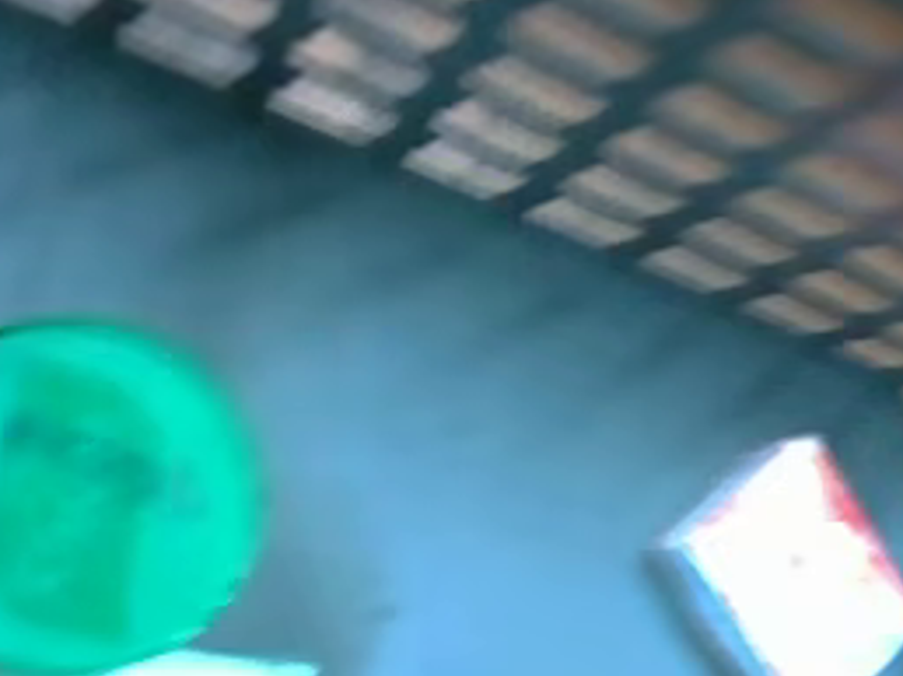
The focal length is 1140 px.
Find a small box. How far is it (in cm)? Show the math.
Pixel: (803, 607)
Edge pixels: (710, 646), (872, 529)
Span in pixels = sqrt((872 - 710)^2 + (646 - 529)^2) = 200 px
Real span: about 6.3 cm
Depth = focal length * real span / span in pixels = 1140 * 6.3 / 200 = 35.9 cm
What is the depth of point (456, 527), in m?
0.32
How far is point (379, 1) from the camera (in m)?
0.24
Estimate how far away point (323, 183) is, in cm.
30.7
